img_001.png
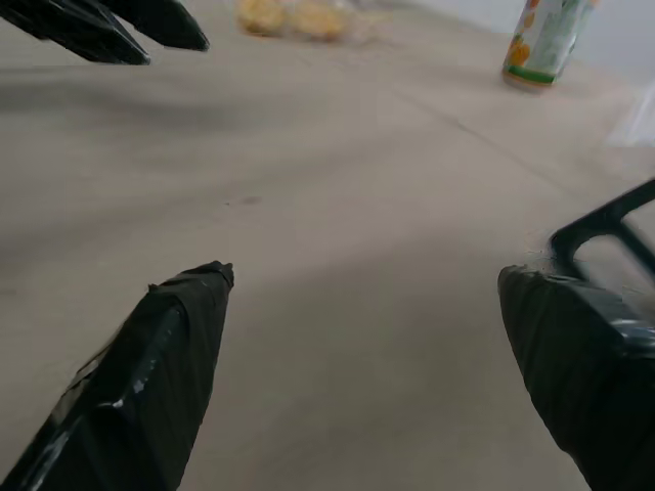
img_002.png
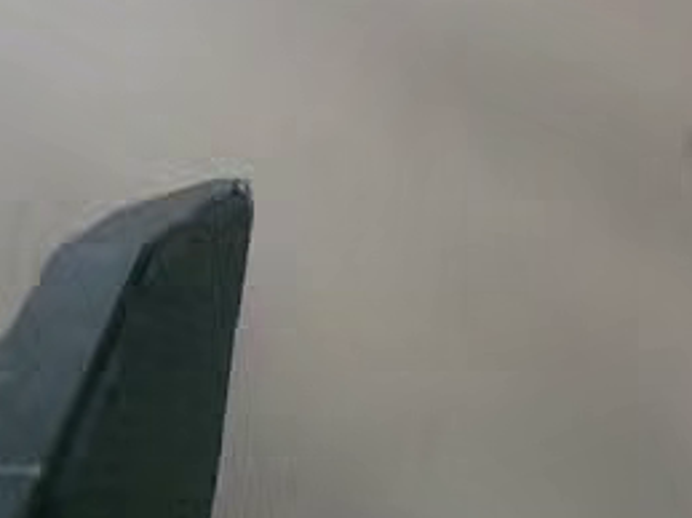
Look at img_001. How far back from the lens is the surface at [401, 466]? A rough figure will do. 10 centimeters
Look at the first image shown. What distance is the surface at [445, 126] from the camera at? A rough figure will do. 31 centimeters
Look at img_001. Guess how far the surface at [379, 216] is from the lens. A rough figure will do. 21 centimeters
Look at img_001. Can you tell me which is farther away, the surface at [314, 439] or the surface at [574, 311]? the surface at [314, 439]
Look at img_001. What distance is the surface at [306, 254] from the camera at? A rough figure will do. 18 centimeters
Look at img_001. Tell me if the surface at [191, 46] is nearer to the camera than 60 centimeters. yes
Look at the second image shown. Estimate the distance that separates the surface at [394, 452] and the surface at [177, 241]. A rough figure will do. 5 centimeters
